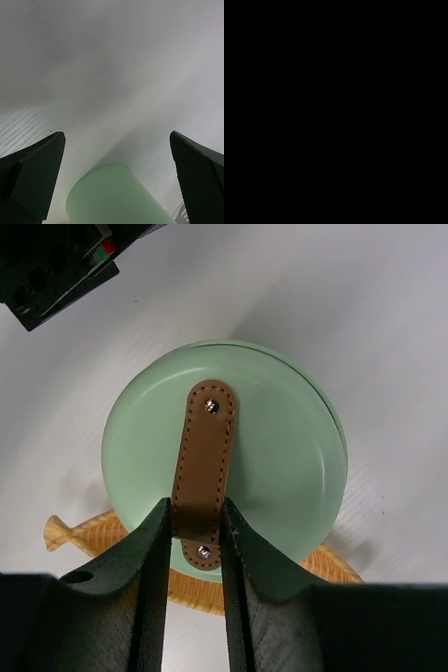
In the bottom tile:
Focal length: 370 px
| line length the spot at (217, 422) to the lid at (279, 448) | 1.1in |
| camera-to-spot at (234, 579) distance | 3.7in |
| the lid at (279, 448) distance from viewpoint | 5.8in |
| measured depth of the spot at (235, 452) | 5.8in |
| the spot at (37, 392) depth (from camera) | 12.8in |
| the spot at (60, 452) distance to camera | 13.1in |
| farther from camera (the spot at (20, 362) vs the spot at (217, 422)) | The spot at (20, 362) |
